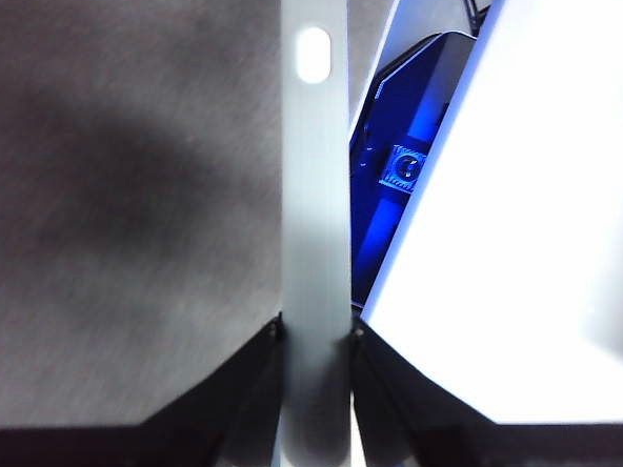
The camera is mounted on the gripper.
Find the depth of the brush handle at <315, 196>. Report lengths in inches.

It's 4.5 in away.

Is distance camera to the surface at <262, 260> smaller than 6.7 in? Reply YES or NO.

NO

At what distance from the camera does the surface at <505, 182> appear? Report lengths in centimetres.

It's 22.6 cm away.

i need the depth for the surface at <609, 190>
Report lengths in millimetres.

229 mm.

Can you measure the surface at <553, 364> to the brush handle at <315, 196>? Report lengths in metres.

Just about 0.184 m.

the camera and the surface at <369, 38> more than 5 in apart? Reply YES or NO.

YES

